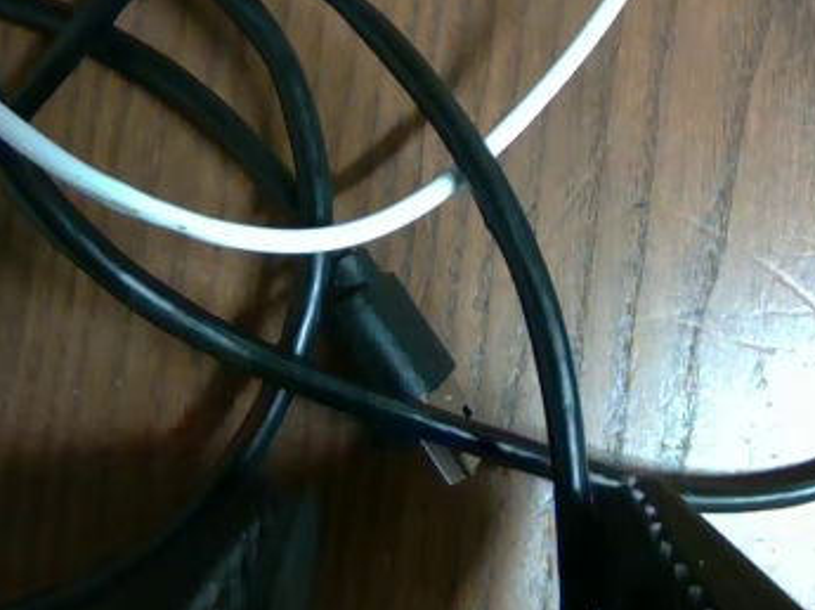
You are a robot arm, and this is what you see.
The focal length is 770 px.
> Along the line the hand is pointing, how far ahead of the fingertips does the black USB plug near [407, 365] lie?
~2 centimeters
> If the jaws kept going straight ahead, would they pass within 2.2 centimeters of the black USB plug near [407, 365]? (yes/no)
Yes
